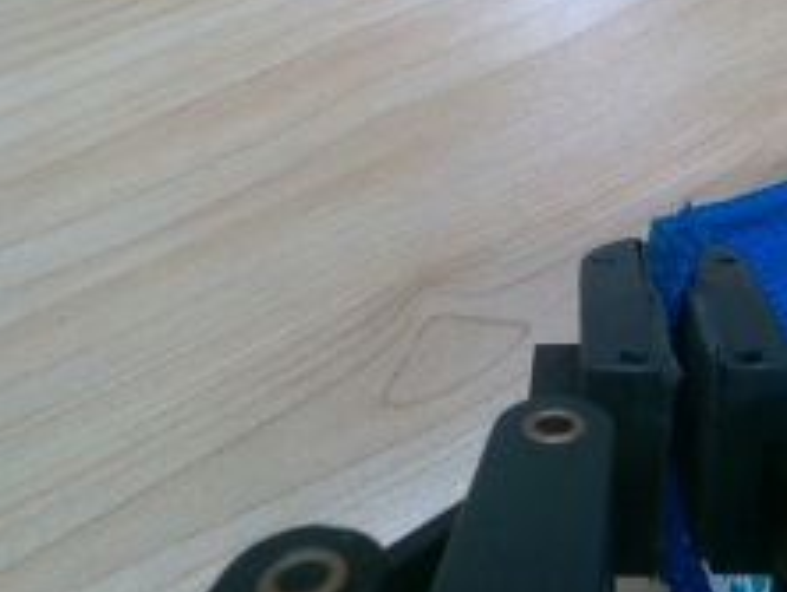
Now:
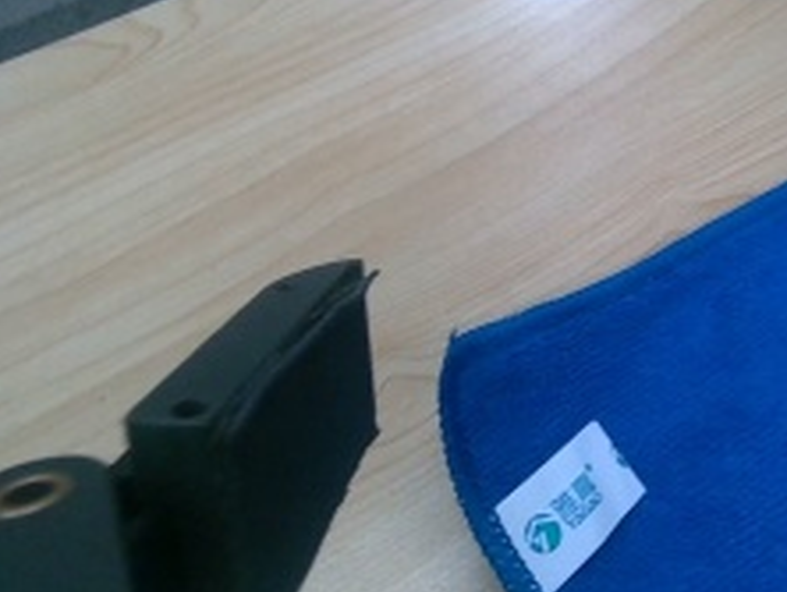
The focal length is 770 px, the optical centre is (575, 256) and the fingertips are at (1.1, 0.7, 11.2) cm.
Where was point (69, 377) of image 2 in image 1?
[20, 290]
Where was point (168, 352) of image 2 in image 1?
[148, 269]
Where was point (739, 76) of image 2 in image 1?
out of view
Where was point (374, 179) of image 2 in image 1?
[417, 75]
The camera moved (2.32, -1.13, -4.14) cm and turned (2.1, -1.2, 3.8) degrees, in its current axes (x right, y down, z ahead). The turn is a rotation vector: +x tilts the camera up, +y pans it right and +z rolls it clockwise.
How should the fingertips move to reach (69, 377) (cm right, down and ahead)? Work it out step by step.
Same point in image 1: (20, 290)
Lens distortion: small
Corrected for the turn = (20, 290) rotated by (-2.1, 1.2, -3.8) degrees = (47, 353)
Disparity in y = 353 − 377 = -24 px
Pixels from centre = 353 − 256 = 97 px
Depth = (focal length × move down − pixels from centre × move ahead) ÷ disparity = (770 × (-1.13) − 97 × (-4.14)) ÷ (-24) = (-870.1 − (-401.58)) ÷ (-24) = -468.52 ÷ (-24) = 19.5 cm
Right of the camera ≈ -13.0 cm
Down from the camera ≈ 3.1 cm
Offset = (right, down, depth) − fingertips = (-13.0, 3.1, 19.5) − (1.1, 0.7, 11.2) = (-14.1, 2.4, 8.3) cm
Would the fingertips close on that exact spot? no
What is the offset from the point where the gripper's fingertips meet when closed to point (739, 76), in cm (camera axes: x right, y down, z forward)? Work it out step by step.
Same point in image 1: out of view, so can't triangulate
Depth ≈ 25.3 cm
Right of the camera = (x − centre x) × depth ÷ focal length = (739 − 575) × 25.3 ÷ 770 = 5.4 cm
Down from the camera = (y − centre y) × depth ÷ focal length = (76 − 256) × 25.3 ÷ 770 = -5.9 cm
Offset = (right, down, depth) − fingertips = (5.4, -5.9, 25.3) − (1.1, 0.7, 11.2) = (4.3, -6.6, 14.1) cm
Would the fingertips close on that exact spot? no
